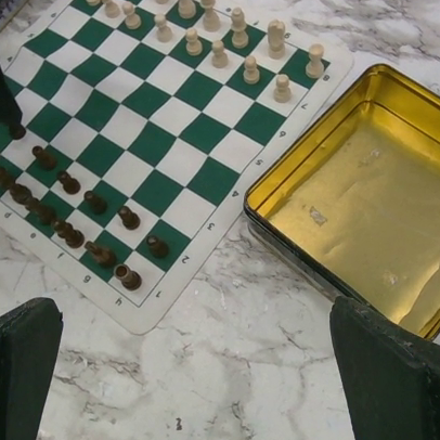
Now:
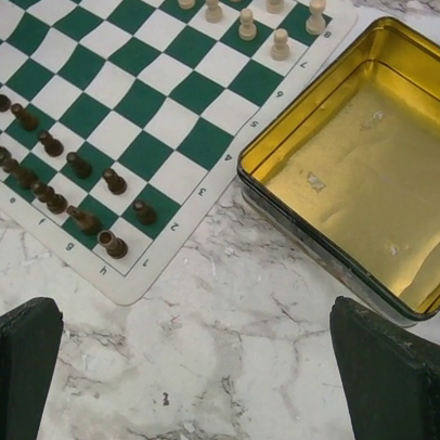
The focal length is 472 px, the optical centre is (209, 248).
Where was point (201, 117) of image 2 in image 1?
[209, 156]
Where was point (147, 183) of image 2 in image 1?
[160, 219]
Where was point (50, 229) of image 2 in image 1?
[68, 262]
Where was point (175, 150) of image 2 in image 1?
[185, 187]
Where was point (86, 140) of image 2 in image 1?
[101, 178]
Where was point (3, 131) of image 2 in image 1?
[24, 171]
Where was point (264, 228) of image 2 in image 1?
[270, 260]
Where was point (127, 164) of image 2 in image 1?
[140, 200]
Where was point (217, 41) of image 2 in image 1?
[223, 85]
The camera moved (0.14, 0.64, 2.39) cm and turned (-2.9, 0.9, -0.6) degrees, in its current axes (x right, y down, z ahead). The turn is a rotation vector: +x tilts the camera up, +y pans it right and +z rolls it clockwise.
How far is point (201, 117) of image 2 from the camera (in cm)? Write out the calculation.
In image 1: (209, 156)
Lens distortion: small
Without the rotation = (209, 156) rotated by (2.9, -0.9, 0.6) degrees = (203, 131)
Parallax in y = 131 - 117 = 14 px
Pixels from centre = 131 - 248 = -117 px
Depth = (focal length * move down - pixels from centre * move ahead) / parallax = (472 * 0.64 - (-117) * 2.39) / 14 = (302.08 - (-279.63)) / 14 = 581.71 / 14 = 41.6 cm
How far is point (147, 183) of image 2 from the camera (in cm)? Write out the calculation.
In image 1: (160, 219)
Lens distortion: small
Without the rotation = (160, 219) rotated by (2.9, -0.9, 0.6) degrees = (153, 194)
Parallax in y = 194 - 183 = 11 px
Pixels from centre = 194 - 248 = -54 px
Depth = (focal length * move down - pixels from centre * move ahead) / parallax = (472 * 0.64 - (-54) * 2.39) / 11 = (302.08 - (-129.06)) / 11 = 431.14 / 11 = 39.2 cm
